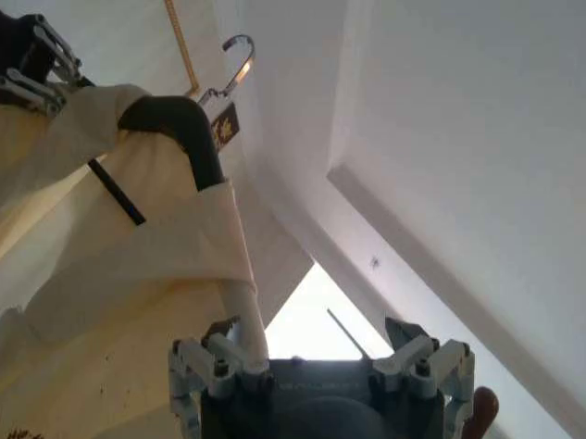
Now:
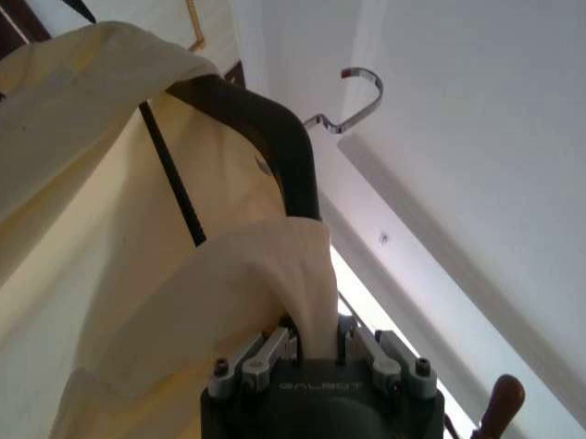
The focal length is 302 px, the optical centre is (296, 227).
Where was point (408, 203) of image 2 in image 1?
[395, 228]
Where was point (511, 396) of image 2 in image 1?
[486, 404]
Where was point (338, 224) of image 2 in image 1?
[331, 251]
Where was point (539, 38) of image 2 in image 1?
[496, 80]
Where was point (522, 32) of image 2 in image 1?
[482, 75]
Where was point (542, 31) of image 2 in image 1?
[497, 75]
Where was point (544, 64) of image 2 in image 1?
[503, 102]
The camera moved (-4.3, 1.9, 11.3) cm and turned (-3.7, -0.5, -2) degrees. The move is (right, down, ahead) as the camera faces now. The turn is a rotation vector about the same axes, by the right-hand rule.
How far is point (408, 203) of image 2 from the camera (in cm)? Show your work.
In image 1: (395, 228)
Lens distortion: small
Corrected for the turn = (395, 228) rotated by (3.7, 0.5, 2) degrees = (398, 212)
Parallax in x = 398 - 408 = -10 px
Pixels from centre = 398 - 296 = 102 px
Depth = (focal length × move right - pixels from centre × move ahead) / parallax = (302 × (-4.3) - 102 × 11.3) / (-10) = (-1298.6 - 1152.6) / (-10) = -2451.2 / (-10) = 245.1 cm
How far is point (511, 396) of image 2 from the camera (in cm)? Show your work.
In image 1: (486, 404)
Lens distortion: small, but non-square pixels can throw off triangulation
Estimated depth ≈ 104.2 cm
